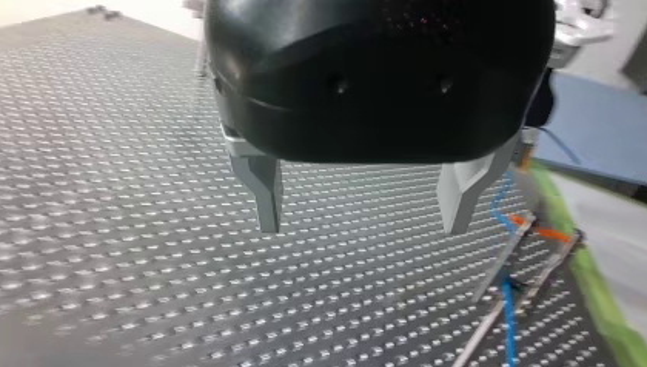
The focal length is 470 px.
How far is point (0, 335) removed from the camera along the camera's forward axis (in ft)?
0.90

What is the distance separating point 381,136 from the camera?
0.284 ft

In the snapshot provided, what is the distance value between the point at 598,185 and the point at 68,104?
88.4 cm

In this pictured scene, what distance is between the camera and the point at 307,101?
0.268 ft

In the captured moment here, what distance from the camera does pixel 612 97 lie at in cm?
122.9

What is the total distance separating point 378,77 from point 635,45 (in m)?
1.58

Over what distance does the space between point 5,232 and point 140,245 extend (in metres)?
0.09

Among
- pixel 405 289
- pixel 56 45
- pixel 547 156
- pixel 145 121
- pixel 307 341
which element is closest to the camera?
pixel 307 341

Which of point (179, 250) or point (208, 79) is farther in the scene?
point (208, 79)

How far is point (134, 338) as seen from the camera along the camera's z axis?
0.982 feet

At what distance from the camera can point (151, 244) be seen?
1.237 feet

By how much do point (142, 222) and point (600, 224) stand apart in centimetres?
65.9

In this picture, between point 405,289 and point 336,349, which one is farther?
point 405,289

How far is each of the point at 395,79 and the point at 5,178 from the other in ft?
1.37

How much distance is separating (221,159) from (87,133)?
5.38 inches

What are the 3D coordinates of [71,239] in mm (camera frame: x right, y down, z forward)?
(-190, 43, 356)

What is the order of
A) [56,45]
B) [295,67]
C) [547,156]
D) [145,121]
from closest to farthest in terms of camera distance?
[295,67] → [145,121] → [56,45] → [547,156]

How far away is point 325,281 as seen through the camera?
402mm

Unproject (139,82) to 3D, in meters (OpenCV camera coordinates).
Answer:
(-0.247, -0.135, 0.638)

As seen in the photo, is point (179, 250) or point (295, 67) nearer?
point (295, 67)

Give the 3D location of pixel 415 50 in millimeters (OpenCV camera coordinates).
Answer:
(15, -21, 75)

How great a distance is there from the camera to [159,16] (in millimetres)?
1025

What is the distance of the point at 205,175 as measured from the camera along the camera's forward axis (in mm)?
490
